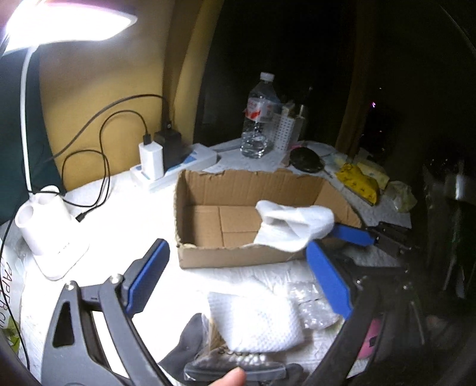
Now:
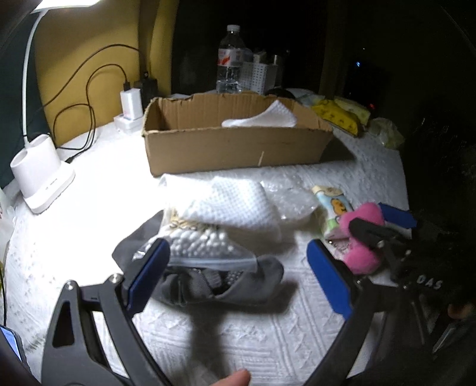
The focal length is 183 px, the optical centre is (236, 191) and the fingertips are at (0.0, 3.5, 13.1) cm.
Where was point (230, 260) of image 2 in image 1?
[266, 370]
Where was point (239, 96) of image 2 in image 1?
[273, 174]
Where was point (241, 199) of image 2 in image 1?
[277, 321]
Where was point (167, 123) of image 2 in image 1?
[192, 196]
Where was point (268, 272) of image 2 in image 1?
[292, 373]
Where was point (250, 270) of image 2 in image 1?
[280, 377]
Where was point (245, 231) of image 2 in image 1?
[281, 351]
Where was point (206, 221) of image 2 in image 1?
[252, 352]
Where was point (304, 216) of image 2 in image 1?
[325, 327]
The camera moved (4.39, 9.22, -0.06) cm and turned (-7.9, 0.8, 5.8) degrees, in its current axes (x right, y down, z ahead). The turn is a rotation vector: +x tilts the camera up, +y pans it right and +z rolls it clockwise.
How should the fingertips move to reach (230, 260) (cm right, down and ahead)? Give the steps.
In image 1: (266, 370)
Lens distortion: too large to triangulate
Estimated depth ≈ 12.0 cm
Right of the camera ≈ -0.4 cm
Down from the camera ≈ 4.7 cm
Offset = (right, down, depth) - fingertips = (-0.4, 4.7, 12.0) - (0.0, 3.5, 13.1) = (-0.4, 1.2, -1.1) cm
Is that point where the fingertips would close? yes
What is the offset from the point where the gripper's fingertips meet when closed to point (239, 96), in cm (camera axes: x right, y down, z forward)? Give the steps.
In image 1: (273, 174)
Lens distortion: too large to triangulate
Estimated depth ≈ 28.3 cm
Right of the camera ≈ 0.4 cm
Down from the camera ≈ -16.4 cm
Offset = (right, down, depth) - fingertips = (0.4, -16.4, 28.3) - (0.0, 3.5, 13.1) = (0.4, -19.9, 15.2) cm
Is that point where the fingertips would close? no
